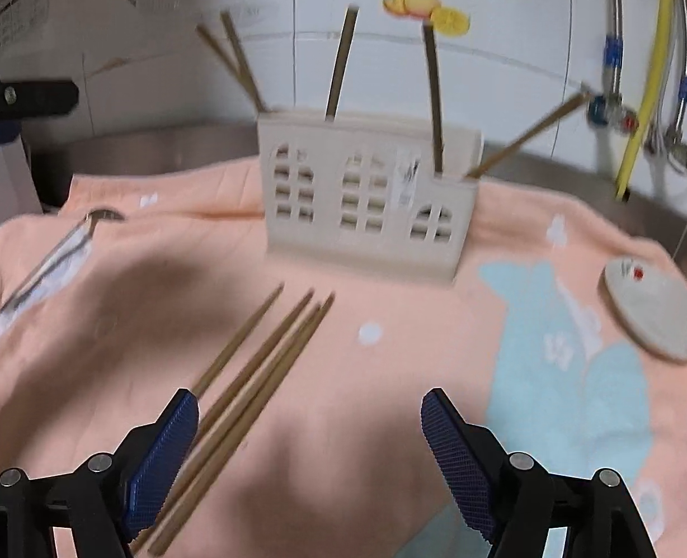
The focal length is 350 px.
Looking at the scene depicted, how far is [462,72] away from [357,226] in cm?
23.5

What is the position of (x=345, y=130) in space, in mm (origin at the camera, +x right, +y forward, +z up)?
(4, 250, 115)

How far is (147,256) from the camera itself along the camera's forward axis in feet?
1.08

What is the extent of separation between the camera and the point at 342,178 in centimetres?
27.6

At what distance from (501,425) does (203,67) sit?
48.5 centimetres

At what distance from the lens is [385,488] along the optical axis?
0.17 m

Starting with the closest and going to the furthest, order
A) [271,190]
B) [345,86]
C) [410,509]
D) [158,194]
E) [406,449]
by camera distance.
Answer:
[410,509]
[406,449]
[271,190]
[345,86]
[158,194]

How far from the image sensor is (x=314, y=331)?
26.4 centimetres

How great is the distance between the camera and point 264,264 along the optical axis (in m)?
0.33

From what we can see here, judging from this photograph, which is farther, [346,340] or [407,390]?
[346,340]

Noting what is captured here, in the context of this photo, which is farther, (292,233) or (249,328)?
(292,233)

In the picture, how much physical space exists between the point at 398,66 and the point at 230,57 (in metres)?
0.20

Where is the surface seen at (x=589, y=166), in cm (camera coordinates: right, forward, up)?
(33.7, 36.3, 15.7)

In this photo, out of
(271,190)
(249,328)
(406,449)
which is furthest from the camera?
(271,190)

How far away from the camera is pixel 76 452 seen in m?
0.15

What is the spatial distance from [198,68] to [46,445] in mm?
435

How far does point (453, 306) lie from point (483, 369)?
7.3cm

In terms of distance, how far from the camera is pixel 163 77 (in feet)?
1.17

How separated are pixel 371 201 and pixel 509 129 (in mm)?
232

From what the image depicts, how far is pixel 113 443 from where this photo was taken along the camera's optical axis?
0.17 meters

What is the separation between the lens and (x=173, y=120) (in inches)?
15.48

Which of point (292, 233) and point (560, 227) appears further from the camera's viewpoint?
point (560, 227)

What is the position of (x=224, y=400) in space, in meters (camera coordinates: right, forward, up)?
(-0.077, 0.206, -0.079)
